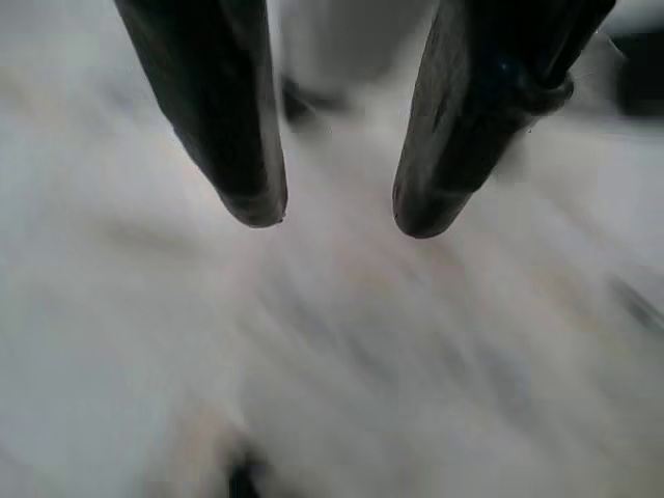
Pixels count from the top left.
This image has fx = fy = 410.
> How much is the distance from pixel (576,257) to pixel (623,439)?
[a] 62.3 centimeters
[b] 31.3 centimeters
b
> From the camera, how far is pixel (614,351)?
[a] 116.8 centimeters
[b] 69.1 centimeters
b
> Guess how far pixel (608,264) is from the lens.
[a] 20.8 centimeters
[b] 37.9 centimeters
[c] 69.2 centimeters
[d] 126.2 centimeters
c
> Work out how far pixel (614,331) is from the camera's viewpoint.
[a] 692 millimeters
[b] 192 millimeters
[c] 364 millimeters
a
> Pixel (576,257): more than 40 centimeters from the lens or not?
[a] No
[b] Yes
b
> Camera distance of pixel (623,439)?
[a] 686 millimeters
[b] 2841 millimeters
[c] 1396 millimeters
a
